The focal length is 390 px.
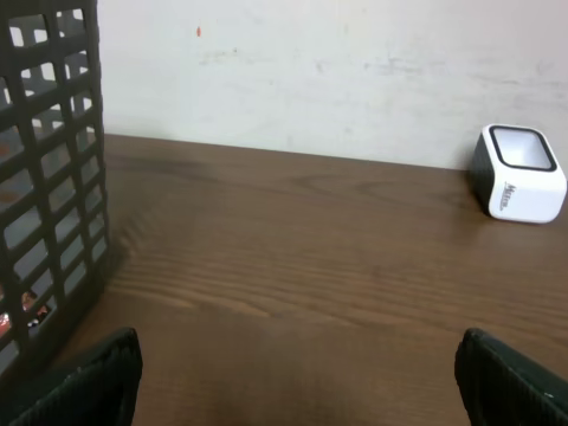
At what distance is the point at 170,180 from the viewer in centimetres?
51.6

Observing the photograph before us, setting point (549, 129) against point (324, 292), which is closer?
point (324, 292)

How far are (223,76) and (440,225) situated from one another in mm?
378

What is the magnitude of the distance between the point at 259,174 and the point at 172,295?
0.252 m

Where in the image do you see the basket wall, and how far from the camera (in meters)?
(11, 178), 0.195 meters

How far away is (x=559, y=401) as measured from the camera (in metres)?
0.059

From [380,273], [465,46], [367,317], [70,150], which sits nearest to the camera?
[70,150]

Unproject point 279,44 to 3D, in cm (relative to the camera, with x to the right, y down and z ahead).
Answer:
(-0.5, -24.1, 54.9)

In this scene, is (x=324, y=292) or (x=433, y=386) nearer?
(x=433, y=386)

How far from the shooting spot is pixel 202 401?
0.255m

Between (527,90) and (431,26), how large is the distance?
0.544ft

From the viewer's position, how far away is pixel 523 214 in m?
0.466

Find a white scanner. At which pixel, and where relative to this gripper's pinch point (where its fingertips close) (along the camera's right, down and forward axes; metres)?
[521, 174], offset (0.282, -0.080, 0.354)

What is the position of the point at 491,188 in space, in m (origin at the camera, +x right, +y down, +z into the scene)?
(0.256, -0.030, 0.463)

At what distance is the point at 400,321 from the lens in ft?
1.065

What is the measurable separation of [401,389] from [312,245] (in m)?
0.175

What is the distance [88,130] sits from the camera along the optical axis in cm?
26.9

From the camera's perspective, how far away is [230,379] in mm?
270

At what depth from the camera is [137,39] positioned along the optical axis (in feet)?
1.881
